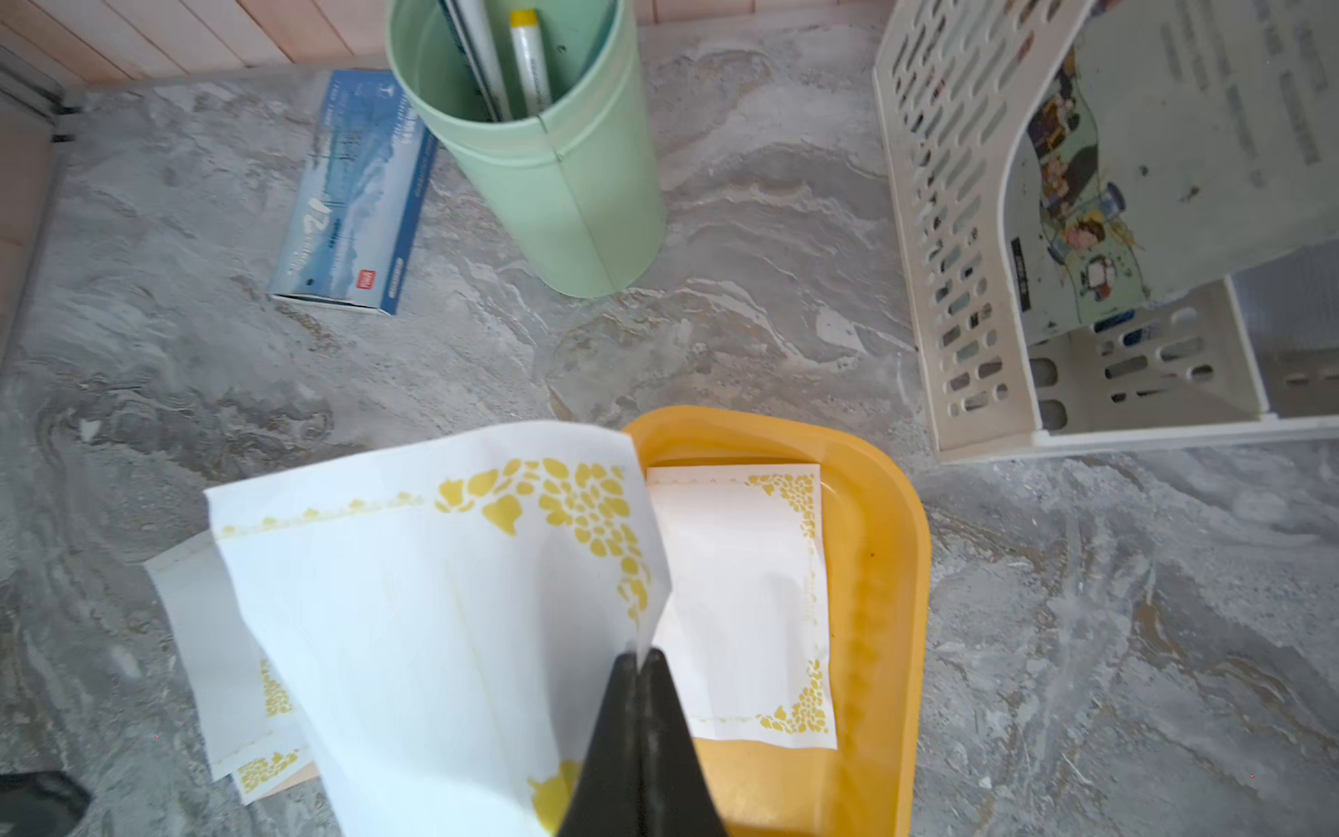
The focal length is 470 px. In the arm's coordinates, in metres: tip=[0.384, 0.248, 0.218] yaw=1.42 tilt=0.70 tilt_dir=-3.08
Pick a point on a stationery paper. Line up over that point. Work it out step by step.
Stationery paper: pixel (741, 635)
Going straight down, the gripper lands at: (700, 577)
Offset right in the image ≈ 0.023 m
Offset up in the image ≈ -0.030 m
Image right, in the arm's axes = (cos(yaw), sin(yaw)) = (cos(1.42), sin(1.42)) = (0.150, 0.989)
Image up, in the arm's axes = (-sin(yaw), cos(yaw)) = (-0.989, 0.150)
Move = offset right × image right + offset up × image up = 0.023 × (0.150, 0.989) + (-0.030) × (-0.989, 0.150) = (0.033, 0.018) m
New position = tip + move = (0.384, 0.248) + (0.033, 0.018) = (0.417, 0.266) m
Length of the move = √(0.033² + 0.018²) = 0.038 m
Already lined up (within 0.02 m)? 0.038 ≥ 0.02, so no
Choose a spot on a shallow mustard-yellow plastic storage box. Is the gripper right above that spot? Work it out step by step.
Shallow mustard-yellow plastic storage box: pixel (778, 792)
Going straight down, the gripper lands at: (700, 577)
Offset right in the image ≈ 0.041 m
Offset up in the image ≈ -0.105 m
Image right, in the arm's axes = (cos(yaw), sin(yaw)) = (cos(1.42), sin(1.42)) = (0.150, 0.989)
Image up, in the arm's axes = (-sin(yaw), cos(yaw)) = (-0.989, 0.150)
Move = offset right × image right + offset up × image up = 0.041 × (0.150, 0.989) + (-0.105) × (-0.989, 0.150) = (0.110, 0.025) m
New position = tip + move = (0.384, 0.248) + (0.110, 0.025) = (0.494, 0.273) m
Length of the move = √(0.110² + 0.025²) = 0.113 m
Lined up (within 0.02 m)? 0.113 ≥ 0.02, so no
